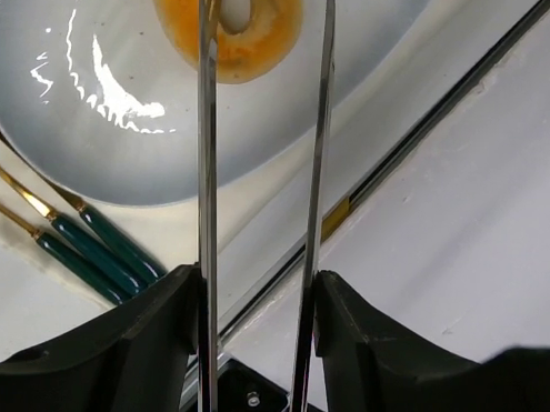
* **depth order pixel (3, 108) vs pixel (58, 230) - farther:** pixel (58, 230)
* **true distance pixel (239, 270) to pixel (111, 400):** 26.4 centimetres
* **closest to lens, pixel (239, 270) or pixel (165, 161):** pixel (165, 161)
